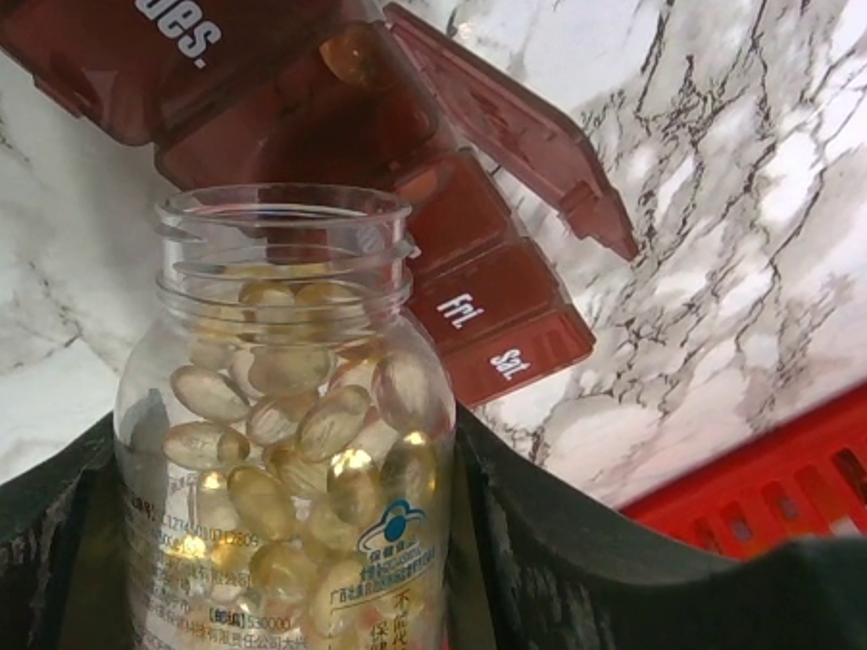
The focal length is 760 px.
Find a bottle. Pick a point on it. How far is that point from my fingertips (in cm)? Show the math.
Where the fingertips would meet: at (293, 400), depth ≈ 14.9 cm
Bottle: at (287, 410), depth ≈ 9.5 cm
Forward = object depth - fingertip depth = 9.5 - 14.9 = -5.4 cm
Right of the fingertips ≈ 0.1 cm
Down from the fingertips ≈ -0.6 cm
Straight-line distance = sqrt(forward^2 + right^2 + down^2) = sqrt((-5.4)^2 + 0.1^2 + (-0.6)^2) = 5.4 cm
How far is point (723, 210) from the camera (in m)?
0.18
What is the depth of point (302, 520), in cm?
9.4
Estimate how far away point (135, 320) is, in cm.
17.4
